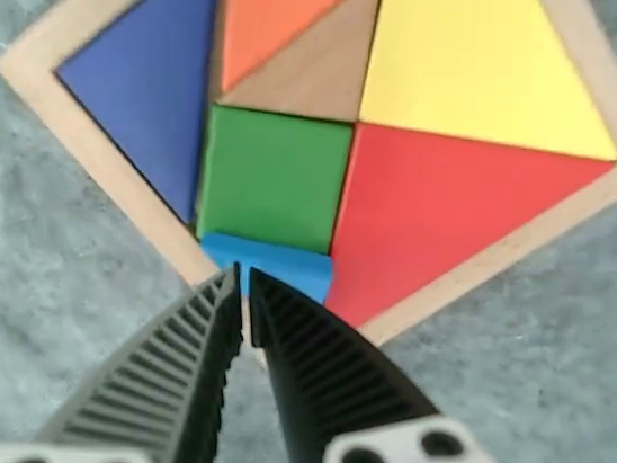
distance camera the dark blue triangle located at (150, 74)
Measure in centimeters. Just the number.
12.0
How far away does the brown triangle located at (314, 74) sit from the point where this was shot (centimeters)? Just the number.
12.2
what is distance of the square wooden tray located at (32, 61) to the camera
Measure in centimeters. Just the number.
11.7
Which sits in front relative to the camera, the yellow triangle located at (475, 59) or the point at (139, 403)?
point at (139, 403)
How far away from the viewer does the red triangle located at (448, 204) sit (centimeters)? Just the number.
13.6
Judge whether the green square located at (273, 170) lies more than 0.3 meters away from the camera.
No.
